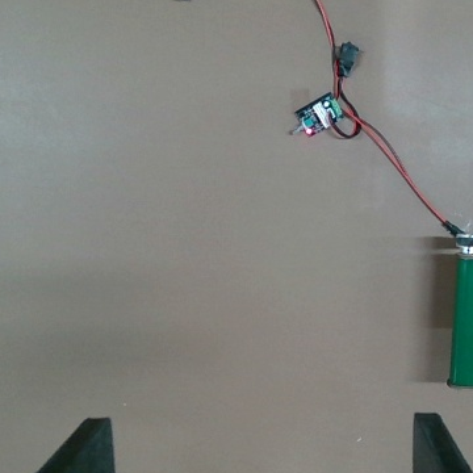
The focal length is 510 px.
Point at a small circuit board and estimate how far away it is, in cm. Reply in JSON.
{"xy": [315, 117], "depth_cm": 61.0}
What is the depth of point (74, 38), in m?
0.597
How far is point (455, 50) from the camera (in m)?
0.619
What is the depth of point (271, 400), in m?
0.653
